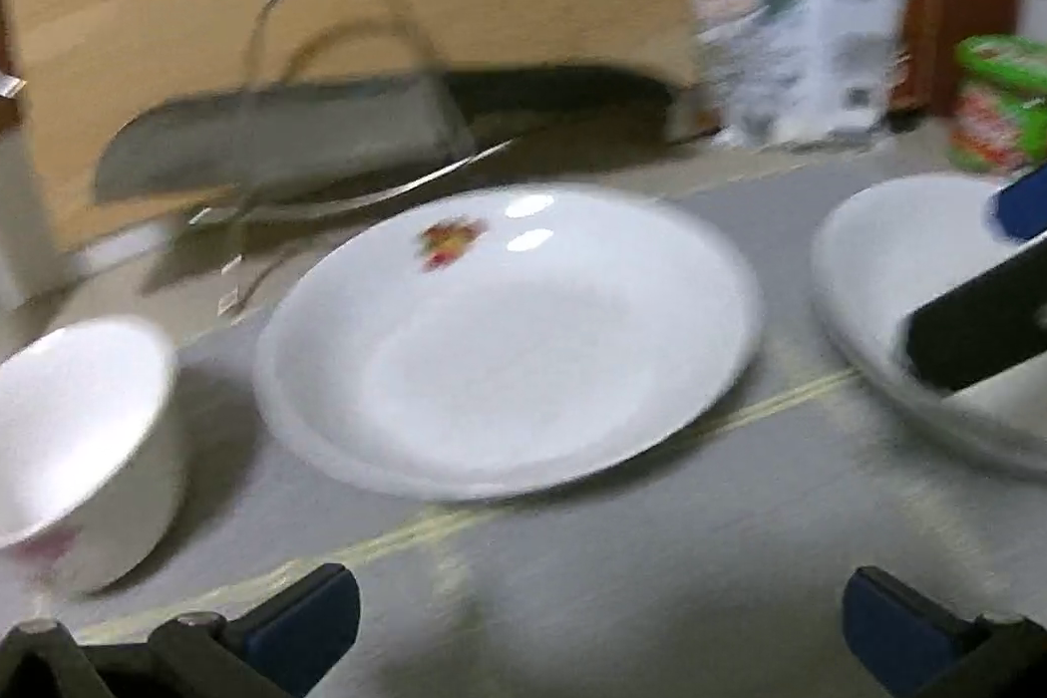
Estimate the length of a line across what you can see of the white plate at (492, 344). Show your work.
Actual size ≈ 17.8 cm
Edge pixels: (257, 378), (760, 306)
Size in pixels = √((760 - 257)² + (378 - 306)²) = 508 px
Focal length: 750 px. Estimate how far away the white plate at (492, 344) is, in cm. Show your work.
Distance = focal length × actual size / size in pixels = 750 × 17.8 / 508 = 26.3 cm
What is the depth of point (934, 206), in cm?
31.4
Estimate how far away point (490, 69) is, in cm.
32.8
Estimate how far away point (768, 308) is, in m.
0.307
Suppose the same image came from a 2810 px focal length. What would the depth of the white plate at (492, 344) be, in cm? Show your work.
Distance = focal length × actual size / size in pixels = 2810 × 17.8 / 508 = 98.5 cm
